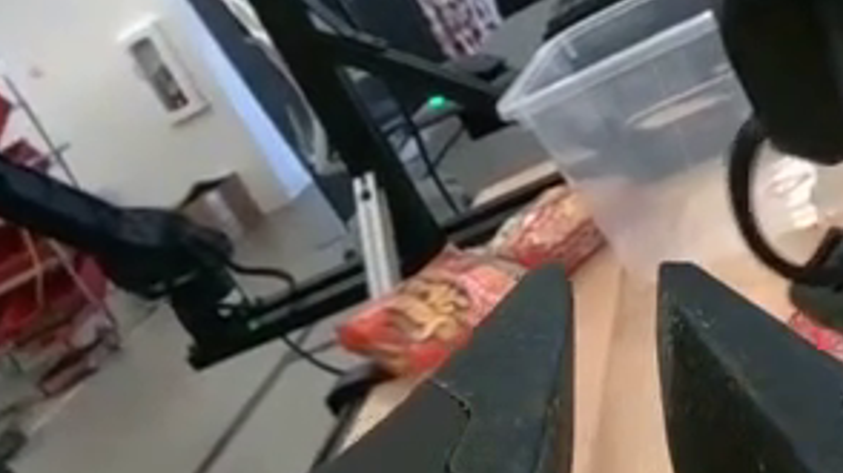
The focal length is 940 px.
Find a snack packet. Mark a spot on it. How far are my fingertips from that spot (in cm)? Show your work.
Where the fingertips would meet: pixel (624, 294), depth ≈ 10.9 cm
Snack packet: pixel (411, 328), depth ≈ 62.0 cm
Forward = object depth - fingertip depth = 62.0 - 10.9 = 51.1 cm
Right of the fingertips ≈ -9.2 cm
Down from the fingertips ≈ 11.0 cm
Straight-line distance = √(forward² + right² + down²) = √(51.1² + (-9.2)² + 11.0²) = 53.1 cm
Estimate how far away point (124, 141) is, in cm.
558.2
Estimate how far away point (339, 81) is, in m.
0.798
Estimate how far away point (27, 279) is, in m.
5.329
